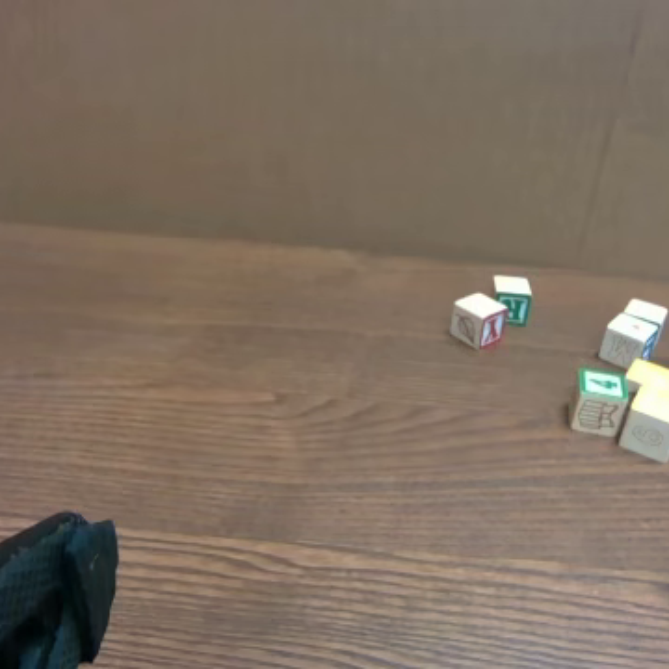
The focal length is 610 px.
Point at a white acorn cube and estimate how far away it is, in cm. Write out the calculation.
Pixel: (478, 313)
Edge pixels: (452, 316), (503, 326)
Span in pixels = √((503 - 452)² + (326 - 316)²) = 52 px
True span ≈ 4.0 cm
Depth = focal length · true span / span in pixels = 610 · 4.0 / 52 = 46.9 cm
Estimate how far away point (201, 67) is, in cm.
55.5
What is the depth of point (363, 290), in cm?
54.6
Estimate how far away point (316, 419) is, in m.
0.383
